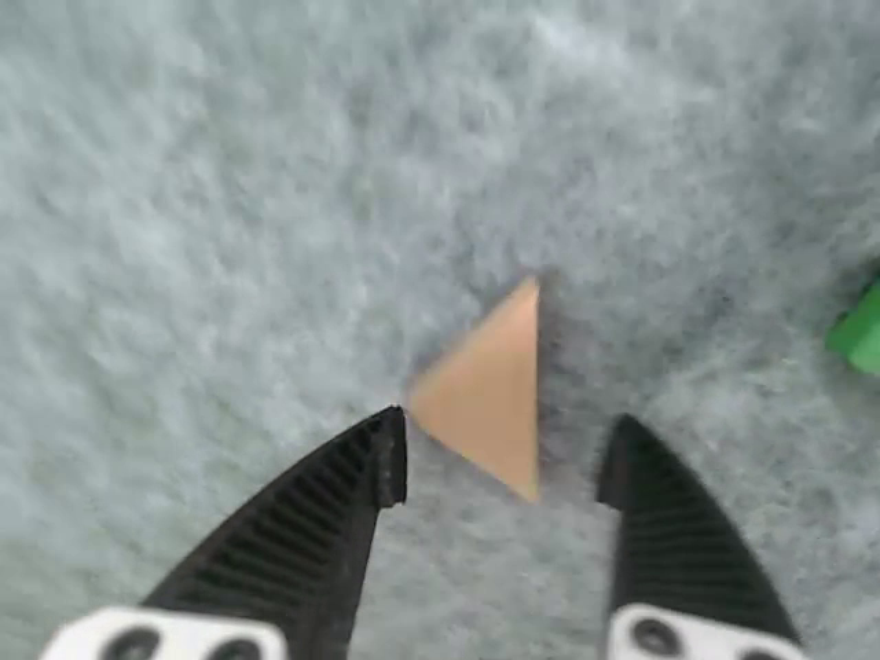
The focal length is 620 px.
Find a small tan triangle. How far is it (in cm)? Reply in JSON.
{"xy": [488, 392], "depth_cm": 11.5}
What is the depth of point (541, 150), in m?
0.109
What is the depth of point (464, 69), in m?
0.103
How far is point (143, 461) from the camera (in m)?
0.132
